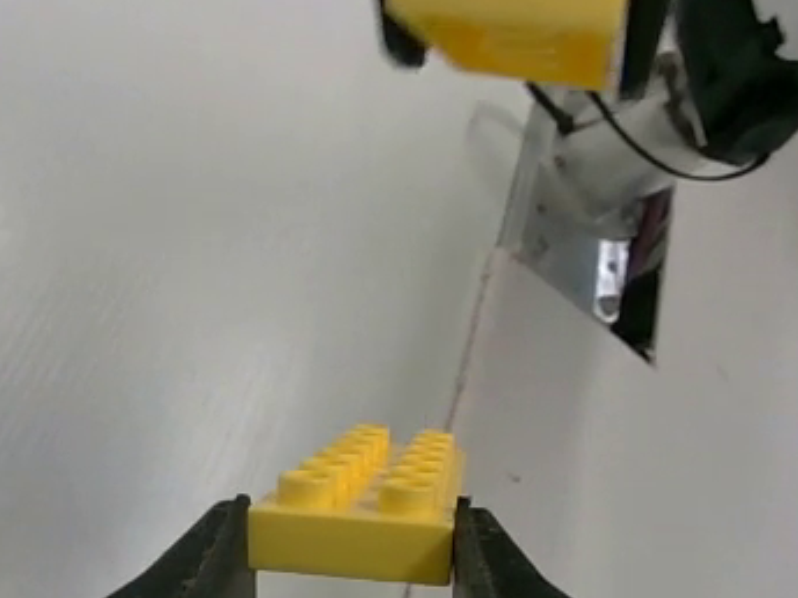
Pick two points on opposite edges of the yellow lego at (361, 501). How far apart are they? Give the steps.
Physical size ~ 2.9 cm
Endpoints: (272, 493), (454, 510)
Apparent size = sqrt((454 - 272)**2 + (510 - 493)**2) = 183 px
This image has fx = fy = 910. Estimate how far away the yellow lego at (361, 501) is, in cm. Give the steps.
Distance = focal length * physical size / apparent size = 910 * 2.9 / 183 = 14.4 cm
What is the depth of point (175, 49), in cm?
39.4
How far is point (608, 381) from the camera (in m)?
0.51
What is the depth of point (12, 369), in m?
0.31
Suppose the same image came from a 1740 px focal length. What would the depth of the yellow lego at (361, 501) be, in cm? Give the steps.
Distance = focal length * physical size / apparent size = 1740 * 2.9 / 183 = 27.6 cm
